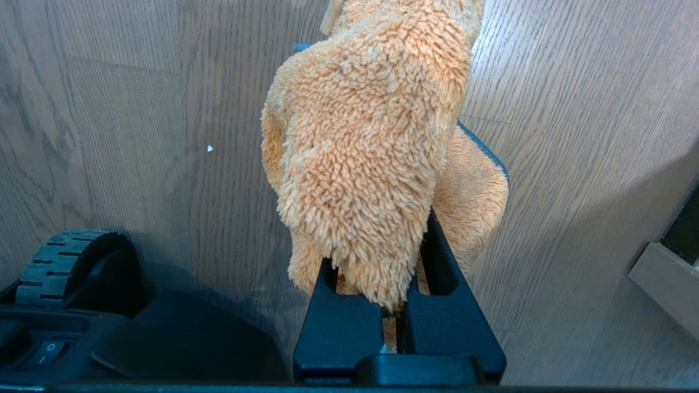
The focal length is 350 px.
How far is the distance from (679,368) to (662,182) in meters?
0.319

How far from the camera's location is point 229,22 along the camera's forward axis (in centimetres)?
36.2

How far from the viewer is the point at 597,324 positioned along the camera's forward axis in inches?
19.68

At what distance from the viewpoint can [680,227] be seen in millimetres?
425

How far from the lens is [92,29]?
372mm

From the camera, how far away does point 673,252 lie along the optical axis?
0.421 metres

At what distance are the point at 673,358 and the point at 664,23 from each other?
476 mm

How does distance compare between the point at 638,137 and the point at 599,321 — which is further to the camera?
the point at 599,321

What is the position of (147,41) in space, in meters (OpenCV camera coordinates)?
(-0.221, -0.173, 0.375)

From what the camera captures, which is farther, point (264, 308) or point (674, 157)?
point (264, 308)

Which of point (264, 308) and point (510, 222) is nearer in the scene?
point (510, 222)

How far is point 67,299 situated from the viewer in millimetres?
365

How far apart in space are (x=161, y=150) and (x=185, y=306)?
0.215 metres

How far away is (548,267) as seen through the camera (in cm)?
46.7

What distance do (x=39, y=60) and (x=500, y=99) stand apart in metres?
0.518

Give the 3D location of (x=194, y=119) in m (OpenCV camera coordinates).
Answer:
(-0.185, -0.095, 0.410)

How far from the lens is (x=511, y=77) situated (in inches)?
14.88

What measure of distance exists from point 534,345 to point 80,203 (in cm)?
67.5

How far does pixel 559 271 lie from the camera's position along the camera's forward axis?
1.537 ft

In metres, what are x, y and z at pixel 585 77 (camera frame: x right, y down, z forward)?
(0.253, -0.134, 0.375)

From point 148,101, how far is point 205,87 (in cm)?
7.2
